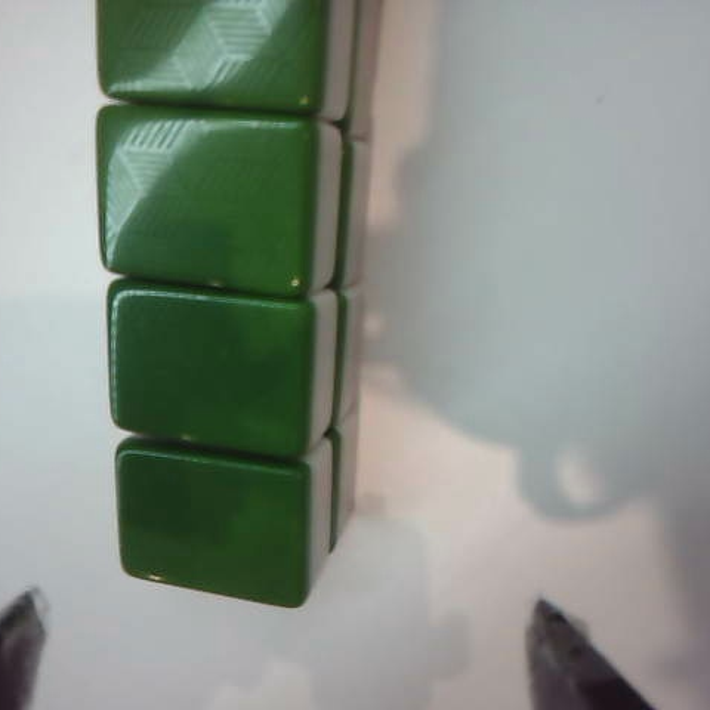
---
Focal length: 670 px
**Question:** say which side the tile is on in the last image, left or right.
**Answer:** left

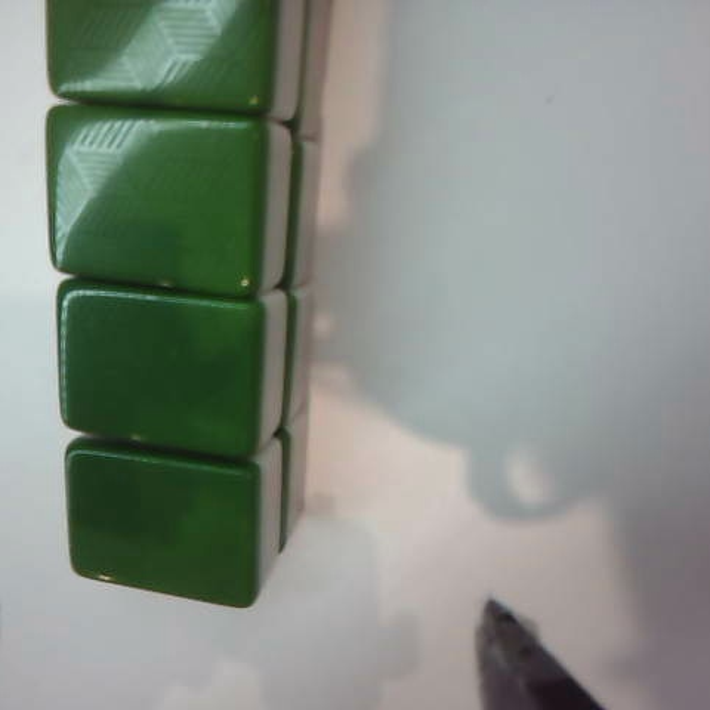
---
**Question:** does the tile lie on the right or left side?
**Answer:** left

